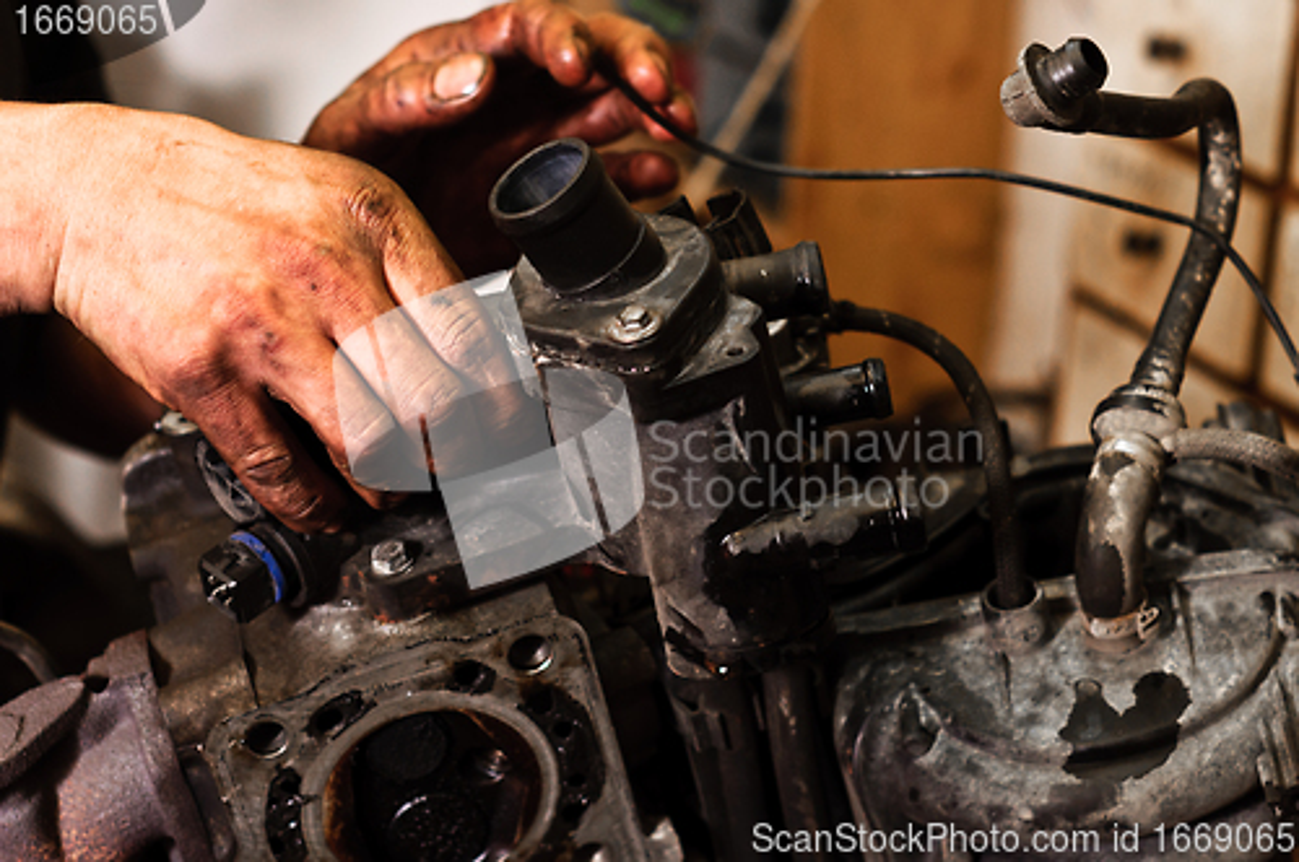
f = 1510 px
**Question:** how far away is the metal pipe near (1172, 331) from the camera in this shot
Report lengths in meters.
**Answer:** 0.584m

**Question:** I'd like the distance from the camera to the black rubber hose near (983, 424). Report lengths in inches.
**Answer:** 22.0in

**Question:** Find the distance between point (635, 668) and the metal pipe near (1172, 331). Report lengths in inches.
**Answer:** 9.6in

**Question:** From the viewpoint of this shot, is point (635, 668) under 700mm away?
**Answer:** Yes

